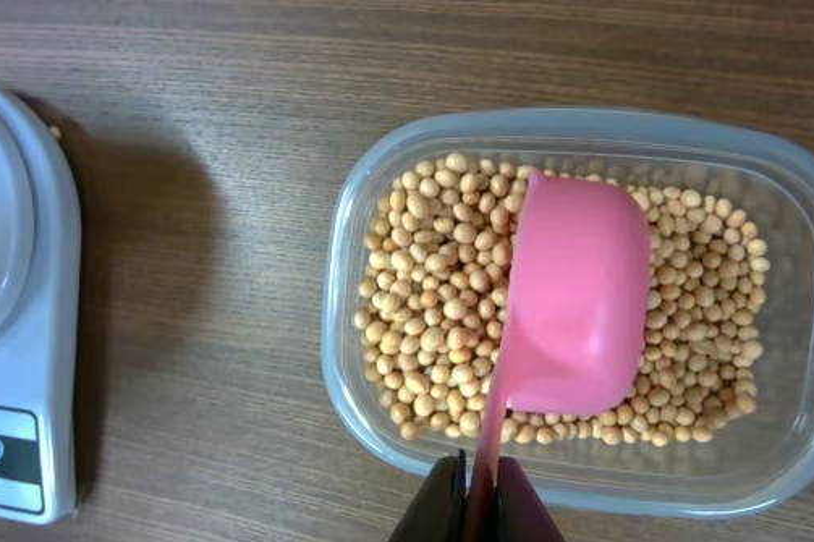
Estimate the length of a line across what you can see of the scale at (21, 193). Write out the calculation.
Actual span ≈ 20.6 cm
Edges: (23, 104), (23, 520)
Span in pixels = 520 − 104 = 416 px
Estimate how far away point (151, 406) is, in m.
0.265
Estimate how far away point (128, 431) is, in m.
0.267
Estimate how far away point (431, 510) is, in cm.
7.1
